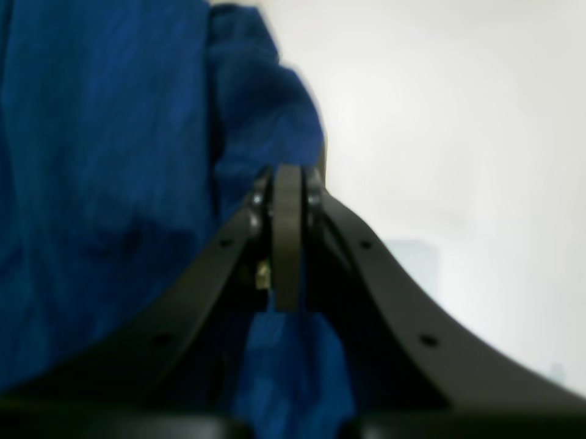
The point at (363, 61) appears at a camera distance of 149 mm.
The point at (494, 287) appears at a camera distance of 147 mm.
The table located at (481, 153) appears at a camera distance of 144 mm.
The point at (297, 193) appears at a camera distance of 97 mm.
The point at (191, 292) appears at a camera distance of 68 mm.
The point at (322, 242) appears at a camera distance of 89 mm.
